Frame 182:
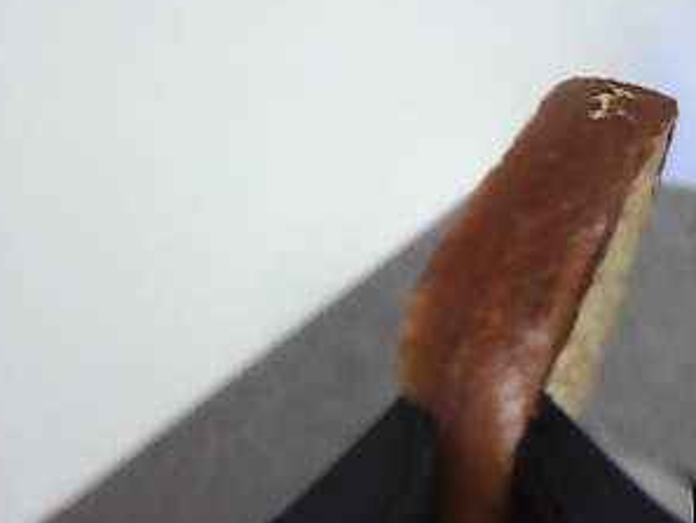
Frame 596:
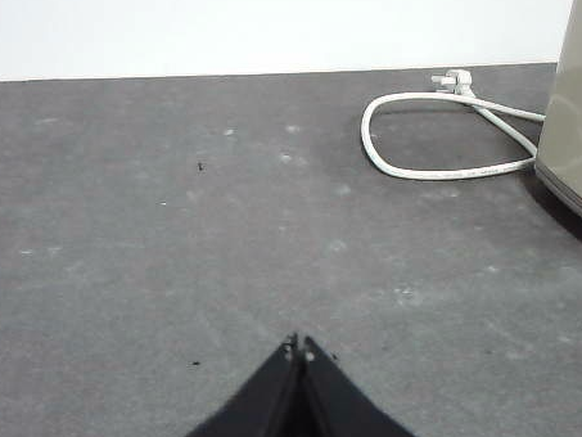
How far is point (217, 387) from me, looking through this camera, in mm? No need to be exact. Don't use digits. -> two hundred ninety millimetres
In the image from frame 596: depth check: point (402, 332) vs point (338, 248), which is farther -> point (338, 248)
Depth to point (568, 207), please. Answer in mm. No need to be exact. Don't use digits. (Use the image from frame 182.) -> one hundred twenty millimetres
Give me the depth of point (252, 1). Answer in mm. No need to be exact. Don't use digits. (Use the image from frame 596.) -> seven hundred twenty-six millimetres
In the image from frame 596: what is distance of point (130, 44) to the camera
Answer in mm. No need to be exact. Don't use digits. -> seven hundred twenty-nine millimetres
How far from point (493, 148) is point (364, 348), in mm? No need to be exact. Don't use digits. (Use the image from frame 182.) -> three hundred twenty-one millimetres
